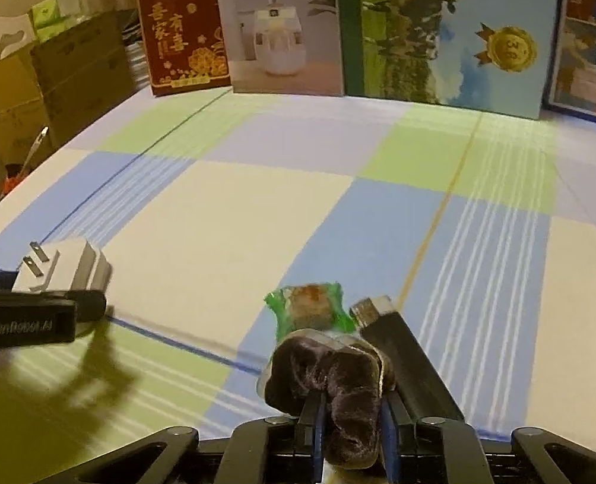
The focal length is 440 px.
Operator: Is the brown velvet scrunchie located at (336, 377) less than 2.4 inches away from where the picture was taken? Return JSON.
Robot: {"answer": false}
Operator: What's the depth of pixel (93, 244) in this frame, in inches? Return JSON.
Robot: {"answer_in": 12.6}
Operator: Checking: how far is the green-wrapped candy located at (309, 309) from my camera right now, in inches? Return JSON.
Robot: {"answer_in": 8.8}
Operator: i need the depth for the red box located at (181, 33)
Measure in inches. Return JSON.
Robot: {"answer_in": 19.0}
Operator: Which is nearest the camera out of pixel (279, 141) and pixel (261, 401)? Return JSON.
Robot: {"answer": "pixel (261, 401)"}
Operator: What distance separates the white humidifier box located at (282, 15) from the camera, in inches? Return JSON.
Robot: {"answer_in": 16.6}
